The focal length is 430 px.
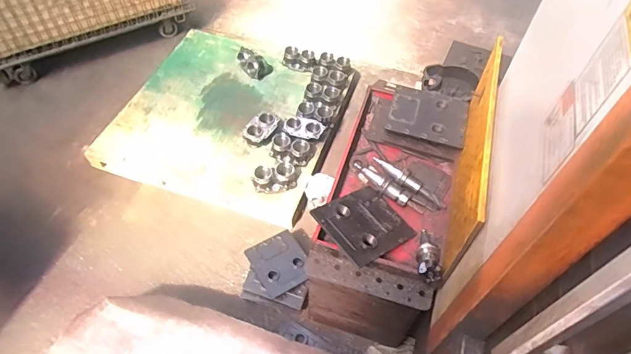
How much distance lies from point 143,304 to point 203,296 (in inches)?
12.27

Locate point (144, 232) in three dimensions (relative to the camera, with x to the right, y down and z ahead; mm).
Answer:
(-829, 270, 2057)

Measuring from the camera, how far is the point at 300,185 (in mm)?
2050

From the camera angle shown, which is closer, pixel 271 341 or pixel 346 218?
pixel 346 218

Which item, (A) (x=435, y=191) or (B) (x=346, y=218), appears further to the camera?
(A) (x=435, y=191)

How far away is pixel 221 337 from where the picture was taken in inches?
60.77

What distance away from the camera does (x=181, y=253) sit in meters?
1.991

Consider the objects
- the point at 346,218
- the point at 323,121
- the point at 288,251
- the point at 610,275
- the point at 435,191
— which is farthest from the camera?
the point at 323,121

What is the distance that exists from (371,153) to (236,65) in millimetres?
1420

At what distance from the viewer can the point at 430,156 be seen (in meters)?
1.413

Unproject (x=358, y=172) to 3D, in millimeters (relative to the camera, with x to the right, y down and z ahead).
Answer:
(138, -13, 1363)

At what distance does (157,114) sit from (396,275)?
1624 millimetres

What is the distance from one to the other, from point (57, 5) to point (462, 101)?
230.0 cm

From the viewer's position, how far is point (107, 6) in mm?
2452

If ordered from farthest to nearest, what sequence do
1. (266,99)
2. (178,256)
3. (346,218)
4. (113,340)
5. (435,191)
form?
(266,99)
(178,256)
(113,340)
(435,191)
(346,218)

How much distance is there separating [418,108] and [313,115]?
91.0 centimetres

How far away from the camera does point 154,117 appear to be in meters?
2.228

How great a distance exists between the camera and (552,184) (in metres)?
0.589

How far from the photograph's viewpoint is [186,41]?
262.2 cm

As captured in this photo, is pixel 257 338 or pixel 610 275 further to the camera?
pixel 257 338

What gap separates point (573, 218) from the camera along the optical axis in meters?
0.529

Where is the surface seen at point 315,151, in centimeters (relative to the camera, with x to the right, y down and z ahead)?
(0.2, -12.9, 213.7)

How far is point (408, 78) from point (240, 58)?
1.025 metres
